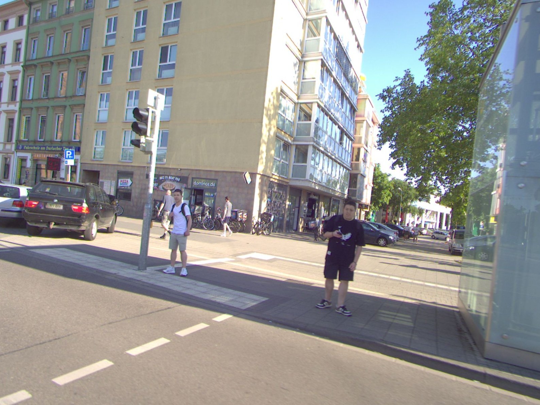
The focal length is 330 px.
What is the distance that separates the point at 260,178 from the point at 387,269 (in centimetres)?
964

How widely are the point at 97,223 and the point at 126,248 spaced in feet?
5.72

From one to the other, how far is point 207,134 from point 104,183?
30.7ft

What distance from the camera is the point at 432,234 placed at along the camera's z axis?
62.4m

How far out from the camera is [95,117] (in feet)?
80.9

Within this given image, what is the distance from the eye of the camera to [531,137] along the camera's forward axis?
3864 millimetres

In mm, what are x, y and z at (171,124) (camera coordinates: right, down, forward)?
(-6329, -4781, 21340)

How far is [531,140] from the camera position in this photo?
3.85 metres

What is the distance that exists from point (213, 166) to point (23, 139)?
21.2m

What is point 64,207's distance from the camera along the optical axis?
959cm

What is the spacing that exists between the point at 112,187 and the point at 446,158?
2234 cm

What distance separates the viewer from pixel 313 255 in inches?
488

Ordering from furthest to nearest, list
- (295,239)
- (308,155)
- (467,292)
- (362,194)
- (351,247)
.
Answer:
(362,194), (308,155), (295,239), (467,292), (351,247)

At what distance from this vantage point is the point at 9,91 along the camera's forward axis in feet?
99.5

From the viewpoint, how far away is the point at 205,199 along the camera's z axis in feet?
66.0

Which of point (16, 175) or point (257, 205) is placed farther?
point (16, 175)

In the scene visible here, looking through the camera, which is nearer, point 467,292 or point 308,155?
point 467,292

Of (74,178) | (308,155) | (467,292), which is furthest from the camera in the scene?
(74,178)

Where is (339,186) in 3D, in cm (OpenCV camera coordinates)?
(599, -136, 2898)

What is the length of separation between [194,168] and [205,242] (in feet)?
27.0

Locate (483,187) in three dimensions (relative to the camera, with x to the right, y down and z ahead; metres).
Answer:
(3.30, -0.23, 5.22)

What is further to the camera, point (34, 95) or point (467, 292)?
point (34, 95)

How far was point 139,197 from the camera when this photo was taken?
22353 mm
